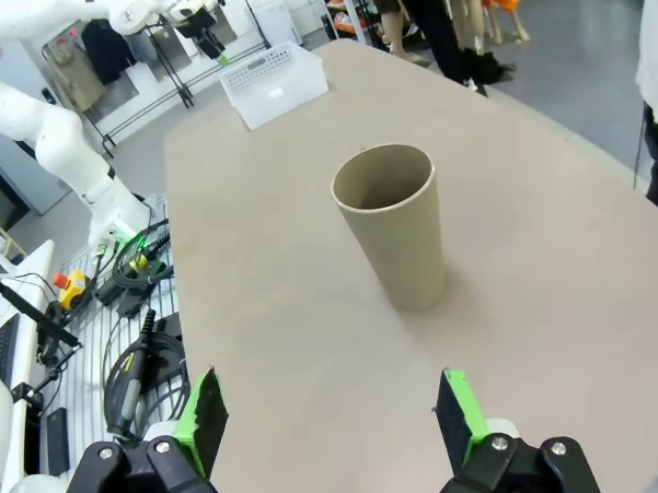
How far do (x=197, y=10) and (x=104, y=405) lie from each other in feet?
2.759

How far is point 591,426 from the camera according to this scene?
26.6cm

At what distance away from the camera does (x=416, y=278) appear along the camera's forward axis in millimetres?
358

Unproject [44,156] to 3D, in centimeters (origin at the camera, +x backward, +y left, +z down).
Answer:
(-68.9, 61.4, -20.1)

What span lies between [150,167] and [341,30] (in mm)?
1954

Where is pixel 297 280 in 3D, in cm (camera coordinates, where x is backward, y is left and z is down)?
(-49.3, 4.0, 4.2)

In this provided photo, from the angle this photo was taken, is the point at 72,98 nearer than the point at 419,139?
No

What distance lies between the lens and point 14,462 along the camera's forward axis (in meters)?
0.525

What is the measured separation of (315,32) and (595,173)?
13.281 ft

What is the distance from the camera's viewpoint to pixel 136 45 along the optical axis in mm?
3153

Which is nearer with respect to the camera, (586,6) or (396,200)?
(396,200)

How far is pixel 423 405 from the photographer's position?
1.112 ft

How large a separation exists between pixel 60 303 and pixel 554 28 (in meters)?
3.504

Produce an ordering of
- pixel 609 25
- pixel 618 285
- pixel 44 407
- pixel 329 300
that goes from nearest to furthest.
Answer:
pixel 618 285, pixel 329 300, pixel 44 407, pixel 609 25

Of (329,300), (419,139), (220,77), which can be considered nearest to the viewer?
(329,300)

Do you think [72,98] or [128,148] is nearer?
[72,98]

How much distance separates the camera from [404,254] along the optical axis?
0.328 metres

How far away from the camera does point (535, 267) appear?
388mm

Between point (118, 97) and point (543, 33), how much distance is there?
391.7cm

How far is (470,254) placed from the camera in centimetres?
43.1

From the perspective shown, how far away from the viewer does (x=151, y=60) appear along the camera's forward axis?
3348 mm

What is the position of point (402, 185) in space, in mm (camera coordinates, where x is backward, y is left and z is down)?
(-363, -68, -57)

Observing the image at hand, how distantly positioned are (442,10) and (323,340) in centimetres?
199.2
